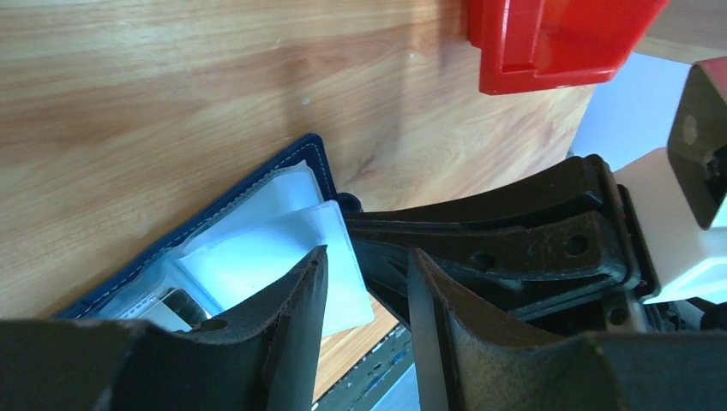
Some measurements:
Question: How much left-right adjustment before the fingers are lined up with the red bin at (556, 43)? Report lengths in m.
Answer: About 0.107m right.

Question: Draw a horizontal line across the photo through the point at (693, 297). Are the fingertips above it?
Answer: Yes.

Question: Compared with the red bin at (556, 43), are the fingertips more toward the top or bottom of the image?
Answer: The fingertips are closer to the bottom edge than the red bin at (556, 43).

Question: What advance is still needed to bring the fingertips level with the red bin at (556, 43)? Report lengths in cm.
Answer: The red bin at (556, 43): 12.5cm.

